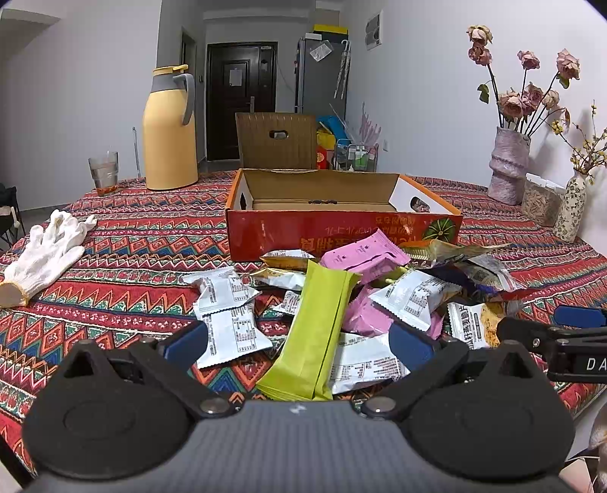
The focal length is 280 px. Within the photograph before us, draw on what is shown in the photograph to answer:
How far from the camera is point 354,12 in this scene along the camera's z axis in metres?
2.199

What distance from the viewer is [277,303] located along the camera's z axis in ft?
0.945

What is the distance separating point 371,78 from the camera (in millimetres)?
2085

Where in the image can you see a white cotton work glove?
(46, 250)

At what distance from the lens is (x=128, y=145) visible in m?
2.372

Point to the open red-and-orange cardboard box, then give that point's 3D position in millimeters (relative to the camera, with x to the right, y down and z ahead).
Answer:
[342,235], at (53, -22, 349)

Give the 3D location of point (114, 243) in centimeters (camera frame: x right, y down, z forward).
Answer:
(-29.4, -1.6, 38.2)

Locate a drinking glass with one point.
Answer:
(103,175)

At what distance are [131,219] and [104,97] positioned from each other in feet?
9.087

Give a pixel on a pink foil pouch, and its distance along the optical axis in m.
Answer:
(364, 256), 0.306 m

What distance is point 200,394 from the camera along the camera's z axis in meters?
0.063

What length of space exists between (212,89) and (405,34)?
3.731 metres

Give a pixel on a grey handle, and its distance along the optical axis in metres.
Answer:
(189, 101), 0.538 metres

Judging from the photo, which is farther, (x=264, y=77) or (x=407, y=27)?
(x=264, y=77)

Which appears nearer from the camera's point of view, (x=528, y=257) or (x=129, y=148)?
(x=528, y=257)

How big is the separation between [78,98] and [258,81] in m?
3.023

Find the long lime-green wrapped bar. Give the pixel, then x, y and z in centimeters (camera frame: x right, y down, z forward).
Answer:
(313, 334), at (1.1, 6.0, 20.6)

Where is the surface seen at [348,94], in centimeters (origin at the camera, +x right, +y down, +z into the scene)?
(55.2, -176.8, 276.5)

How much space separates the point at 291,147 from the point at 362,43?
6.264ft

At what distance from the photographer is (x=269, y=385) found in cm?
18.6

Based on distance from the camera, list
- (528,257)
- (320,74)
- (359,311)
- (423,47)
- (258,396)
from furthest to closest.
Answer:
(320,74)
(423,47)
(528,257)
(359,311)
(258,396)

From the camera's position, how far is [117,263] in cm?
33.4

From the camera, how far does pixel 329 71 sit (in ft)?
8.788
